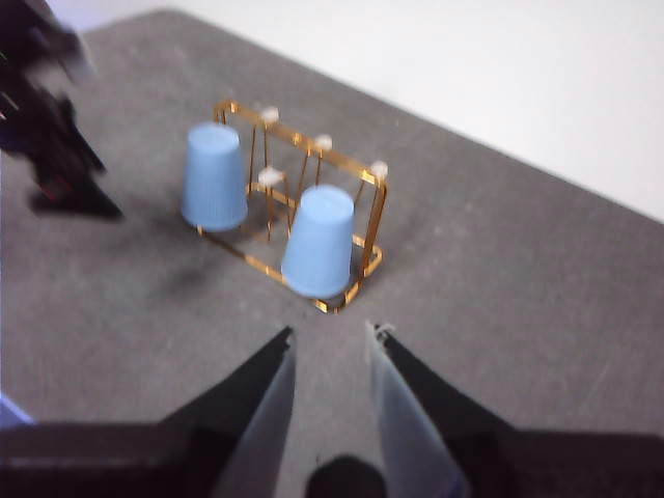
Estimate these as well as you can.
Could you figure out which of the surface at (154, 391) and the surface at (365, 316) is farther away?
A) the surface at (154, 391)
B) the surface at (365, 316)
B
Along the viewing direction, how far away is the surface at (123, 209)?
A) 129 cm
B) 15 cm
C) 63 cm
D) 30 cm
C
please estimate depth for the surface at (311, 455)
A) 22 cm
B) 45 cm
B
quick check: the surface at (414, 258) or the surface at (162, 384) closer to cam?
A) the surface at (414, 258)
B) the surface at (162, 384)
B
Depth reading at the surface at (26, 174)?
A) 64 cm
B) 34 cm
A
